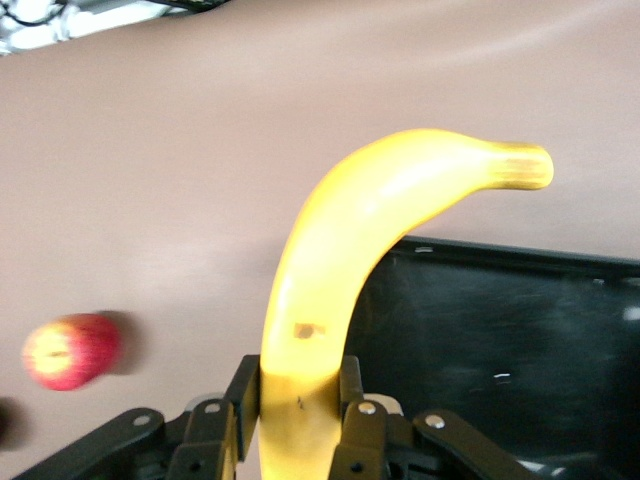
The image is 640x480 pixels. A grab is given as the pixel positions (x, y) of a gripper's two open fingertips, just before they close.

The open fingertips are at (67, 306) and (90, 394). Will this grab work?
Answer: Yes

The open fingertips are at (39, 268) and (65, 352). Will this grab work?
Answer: No

